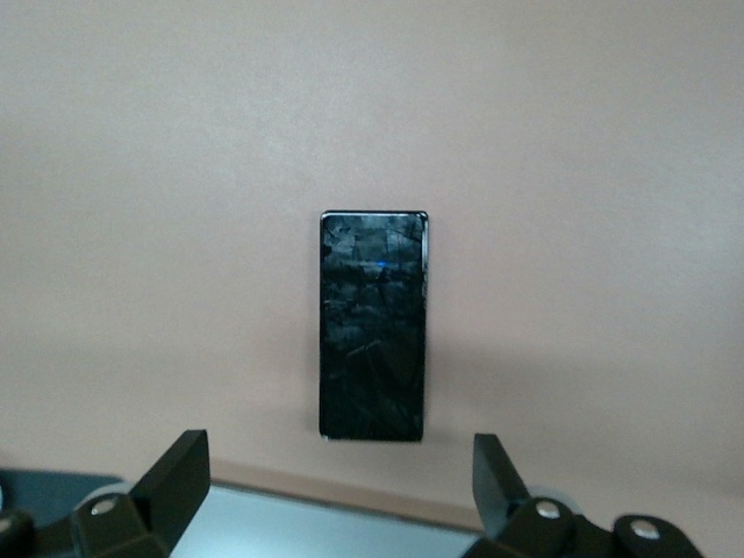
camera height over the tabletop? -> 0.307 meters
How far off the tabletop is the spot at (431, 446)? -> 0.000 meters
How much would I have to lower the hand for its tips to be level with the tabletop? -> 0.149 meters
